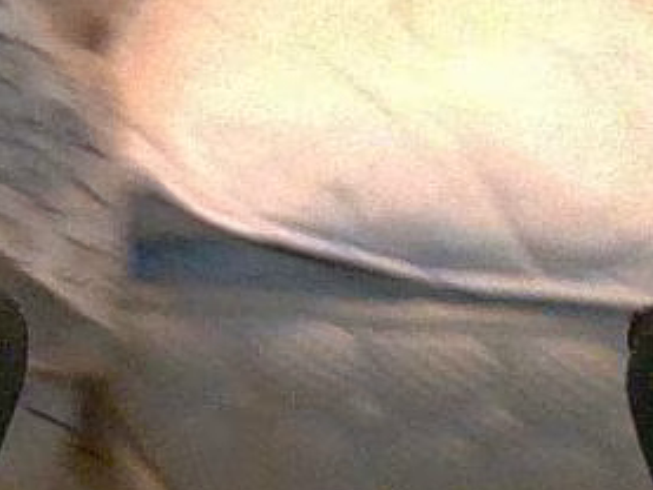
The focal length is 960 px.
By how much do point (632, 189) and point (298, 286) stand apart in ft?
0.534

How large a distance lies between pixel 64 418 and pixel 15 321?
456 millimetres

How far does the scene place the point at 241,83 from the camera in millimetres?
518

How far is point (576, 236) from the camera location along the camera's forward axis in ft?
1.505

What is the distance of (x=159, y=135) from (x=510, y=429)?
23.7 cm

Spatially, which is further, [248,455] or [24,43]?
[248,455]

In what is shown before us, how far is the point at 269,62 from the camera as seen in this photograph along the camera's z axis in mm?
533

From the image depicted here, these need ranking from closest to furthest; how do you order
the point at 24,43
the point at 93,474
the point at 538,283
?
the point at 24,43 → the point at 538,283 → the point at 93,474

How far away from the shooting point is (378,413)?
1.689ft

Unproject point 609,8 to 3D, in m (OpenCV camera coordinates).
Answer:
(0.155, -0.131, 0.554)

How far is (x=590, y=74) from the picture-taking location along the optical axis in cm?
50.5

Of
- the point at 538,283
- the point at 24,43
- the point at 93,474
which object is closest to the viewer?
the point at 24,43

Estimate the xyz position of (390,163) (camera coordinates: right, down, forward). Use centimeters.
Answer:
(3.0, -3.8, 47.4)

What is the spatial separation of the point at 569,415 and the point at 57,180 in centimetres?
28.2

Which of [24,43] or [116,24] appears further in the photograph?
[116,24]

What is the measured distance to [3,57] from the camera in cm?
37.1

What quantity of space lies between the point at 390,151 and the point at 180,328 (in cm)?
13.9

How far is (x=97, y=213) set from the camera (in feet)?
1.363

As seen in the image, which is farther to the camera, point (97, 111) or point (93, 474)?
point (93, 474)

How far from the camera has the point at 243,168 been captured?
1.565 feet

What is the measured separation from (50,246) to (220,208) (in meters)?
0.098

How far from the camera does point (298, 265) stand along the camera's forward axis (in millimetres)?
472

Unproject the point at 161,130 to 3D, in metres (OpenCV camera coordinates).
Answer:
(-0.085, -0.058, 0.492)
